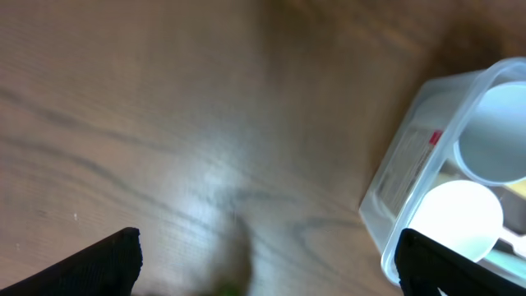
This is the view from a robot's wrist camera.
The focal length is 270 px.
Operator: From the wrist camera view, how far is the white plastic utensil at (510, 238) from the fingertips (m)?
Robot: 0.357
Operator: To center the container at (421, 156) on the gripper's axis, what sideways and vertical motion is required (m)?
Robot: right 0.126 and down 0.027
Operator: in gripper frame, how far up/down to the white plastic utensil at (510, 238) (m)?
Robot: down 0.153
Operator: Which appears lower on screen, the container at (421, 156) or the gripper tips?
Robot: the gripper tips
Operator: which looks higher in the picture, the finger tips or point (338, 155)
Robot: point (338, 155)
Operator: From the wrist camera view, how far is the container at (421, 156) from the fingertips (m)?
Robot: 0.174
